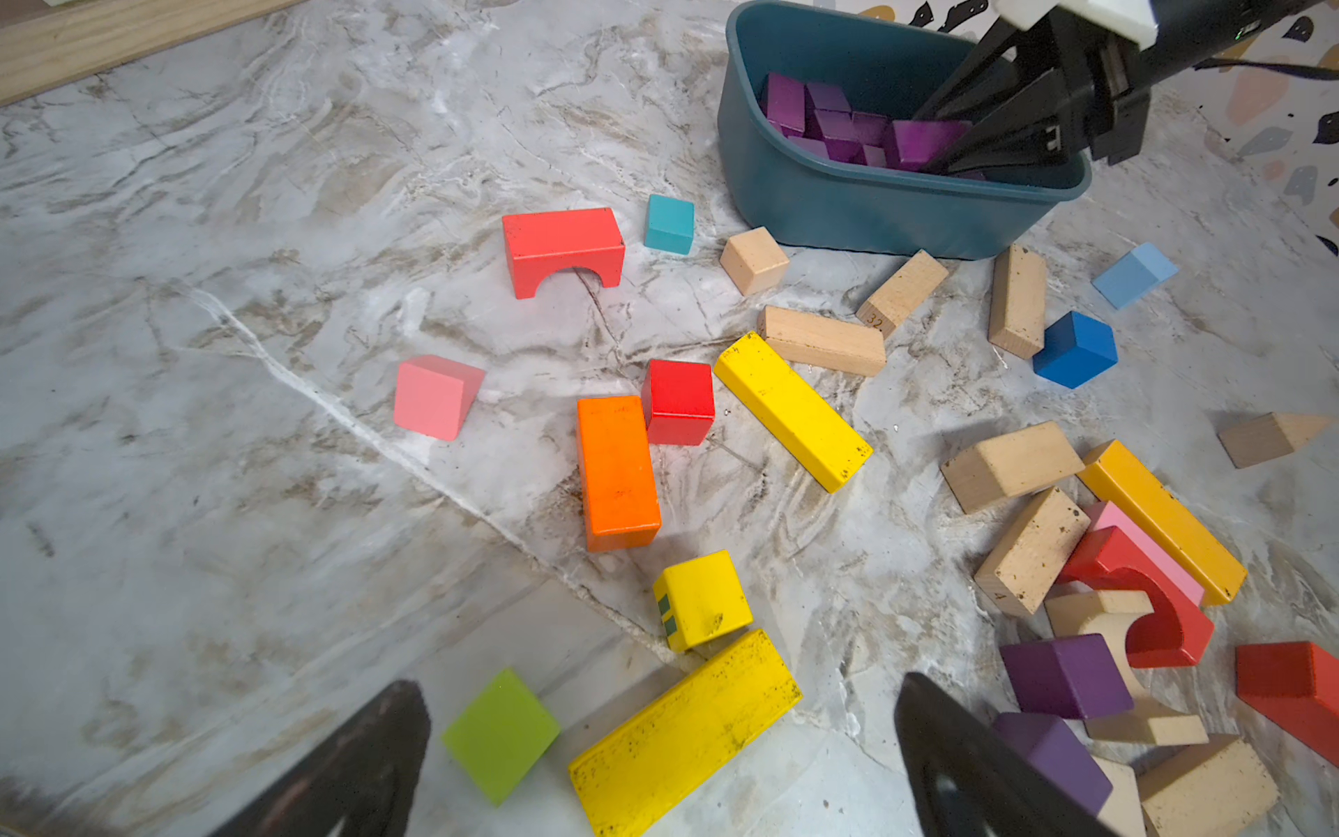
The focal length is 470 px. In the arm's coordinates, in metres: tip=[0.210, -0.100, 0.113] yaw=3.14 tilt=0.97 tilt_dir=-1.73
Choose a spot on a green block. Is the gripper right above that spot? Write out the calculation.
Green block: at (504, 730)
Where the gripper would land: (607, 696)
Gap right in the image ≈ -0.036 m
Gap up in the image ≈ -0.009 m
Image right, in the arm's axes = (cos(yaw), sin(yaw)) = (cos(3.14), sin(3.14)) = (-1.000, 0.002)
Image up, in the arm's axes = (-sin(yaw), cos(yaw)) = (-0.002, -1.000)
Move = gap right * image right + gap up * image up = -0.036 * (-1.000, 0.002) + (-0.009) * (-0.002, -1.000) = (0.036, 0.009) m
Target = tip + move = (0.210, -0.100) + (0.036, 0.009) = (0.246, -0.091) m
Length of the move = sqrt(0.036^2 + 0.009^2) = 0.037 m
Lined up (within 0.02 m)? 0.037 >= 0.02, so no
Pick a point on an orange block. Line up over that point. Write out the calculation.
Orange block: at (621, 498)
Where the gripper would land: (607, 696)
Gap right in the image ≈ -0.001 m
Gap up in the image ≈ 0.065 m
Image right, in the arm's axes = (cos(yaw), sin(yaw)) = (cos(3.14), sin(3.14)) = (-1.000, 0.002)
Image up, in the arm's axes = (-sin(yaw), cos(yaw)) = (-0.002, -1.000)
Move = gap right * image right + gap up * image up = -0.001 * (-1.000, 0.002) + 0.065 * (-0.002, -1.000) = (0.001, -0.065) m
Target = tip + move = (0.210, -0.100) + (0.001, -0.065) = (0.211, -0.165) m
Length of the move = sqrt(0.001^2 + (-0.065)^2) = 0.065 m
Lined up before the move (within 0.02 m)? 0.065 >= 0.02, so no
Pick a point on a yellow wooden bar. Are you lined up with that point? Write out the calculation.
Yellow wooden bar: at (1118, 478)
Where the gripper would land: (607, 696)
Gap right in the image ≈ 0.285 m
Gap up in the image ≈ 0.101 m
Image right, in the arm's axes = (cos(yaw), sin(yaw)) = (cos(3.14), sin(3.14)) = (-1.000, 0.002)
Image up, in the arm's axes = (-sin(yaw), cos(yaw)) = (-0.002, -1.000)
Move = gap right * image right + gap up * image up = 0.285 * (-1.000, 0.002) + 0.101 * (-0.002, -1.000) = (-0.285, -0.100) m
Target = tip + move = (0.210, -0.100) + (-0.285, -0.100) = (-0.075, -0.200) m
Length of the move = sqrt((-0.285)^2 + (-0.100)^2) = 0.302 m
Lined up (within 0.02 m)? 0.302 >= 0.02, so no
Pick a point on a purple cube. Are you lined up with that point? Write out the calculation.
Purple cube: at (1039, 736)
Where the gripper would land: (607, 696)
Gap right in the image ≈ 0.177 m
Gap up in the image ≈ -0.015 m
Image right, in the arm's axes = (cos(yaw), sin(yaw)) = (cos(3.14), sin(3.14)) = (-1.000, 0.002)
Image up, in the arm's axes = (-sin(yaw), cos(yaw)) = (-0.002, -1.000)
Move = gap right * image right + gap up * image up = 0.177 * (-1.000, 0.002) + (-0.015) * (-0.002, -1.000) = (-0.177, 0.015) m
Target = tip + move = (0.210, -0.100) + (-0.177, 0.015) = (0.033, -0.085) m
Length of the move = sqrt((-0.177)^2 + 0.015^2) = 0.178 m
Lined up (within 0.02 m)? 0.178 >= 0.02, so no
